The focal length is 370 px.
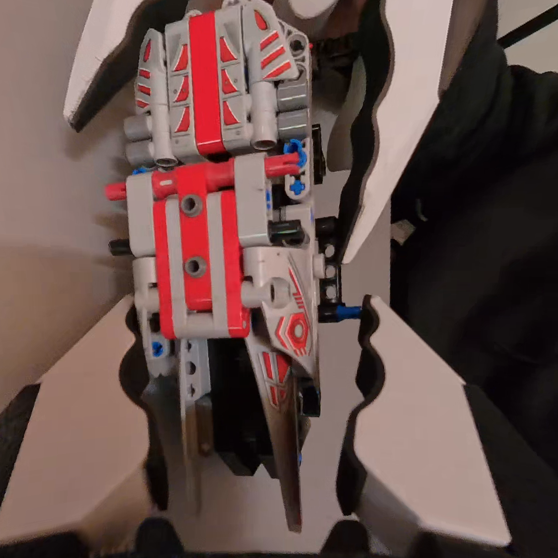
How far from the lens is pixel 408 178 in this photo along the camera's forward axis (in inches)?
15.53

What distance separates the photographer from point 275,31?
0.11 meters

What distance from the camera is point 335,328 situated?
0.846 ft

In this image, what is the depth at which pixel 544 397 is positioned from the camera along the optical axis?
11.63 inches

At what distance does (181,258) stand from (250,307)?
0.02 m

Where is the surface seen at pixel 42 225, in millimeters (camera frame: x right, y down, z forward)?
(-87, -18, 133)

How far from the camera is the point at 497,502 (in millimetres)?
62

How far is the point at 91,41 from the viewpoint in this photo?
0.12 m

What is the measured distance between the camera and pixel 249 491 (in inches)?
6.93

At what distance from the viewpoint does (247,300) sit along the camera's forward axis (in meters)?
0.10

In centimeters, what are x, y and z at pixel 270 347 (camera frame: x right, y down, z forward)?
(-0.3, 2.2, 10.8)

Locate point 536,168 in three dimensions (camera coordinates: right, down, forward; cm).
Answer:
(22.4, -9.1, 36.0)

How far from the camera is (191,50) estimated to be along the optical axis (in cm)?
11.7
